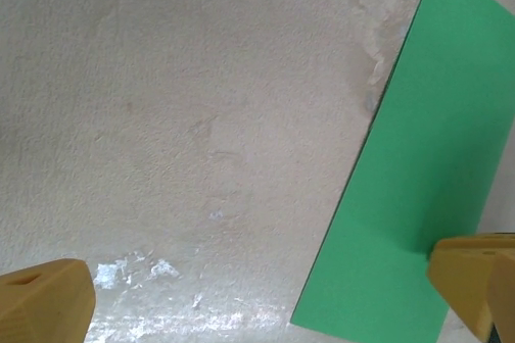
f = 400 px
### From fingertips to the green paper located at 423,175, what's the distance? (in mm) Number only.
143

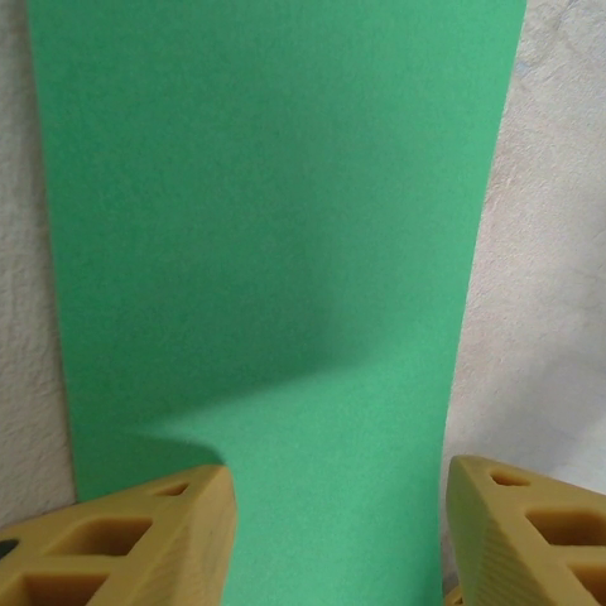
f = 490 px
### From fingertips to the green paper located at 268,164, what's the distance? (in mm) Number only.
59

